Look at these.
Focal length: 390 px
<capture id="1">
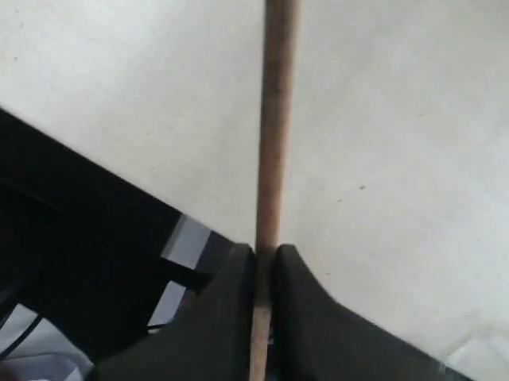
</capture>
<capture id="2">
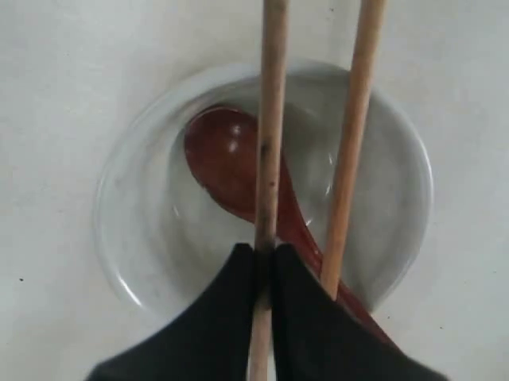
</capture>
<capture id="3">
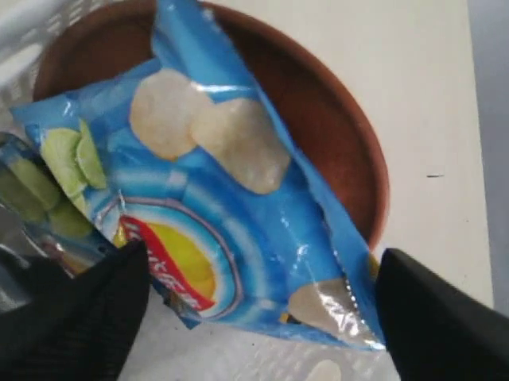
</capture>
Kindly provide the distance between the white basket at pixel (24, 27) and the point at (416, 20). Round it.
29 centimetres
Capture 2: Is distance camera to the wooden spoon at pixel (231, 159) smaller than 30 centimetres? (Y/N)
Y
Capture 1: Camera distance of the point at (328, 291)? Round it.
21 centimetres
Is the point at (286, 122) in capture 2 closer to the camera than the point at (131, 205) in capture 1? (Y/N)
Y
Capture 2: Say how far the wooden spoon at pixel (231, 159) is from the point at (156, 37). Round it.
6 centimetres
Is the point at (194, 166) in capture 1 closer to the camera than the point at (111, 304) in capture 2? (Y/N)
Y
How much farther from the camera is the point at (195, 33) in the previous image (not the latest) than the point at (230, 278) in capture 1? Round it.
8 centimetres
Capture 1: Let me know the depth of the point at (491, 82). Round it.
18 centimetres
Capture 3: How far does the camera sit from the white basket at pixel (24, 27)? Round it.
19 centimetres
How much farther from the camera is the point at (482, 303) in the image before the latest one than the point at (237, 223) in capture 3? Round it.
15 centimetres
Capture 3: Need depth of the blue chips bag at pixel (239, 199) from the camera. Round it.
10 centimetres
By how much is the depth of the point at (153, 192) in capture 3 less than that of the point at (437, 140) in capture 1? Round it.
8 centimetres
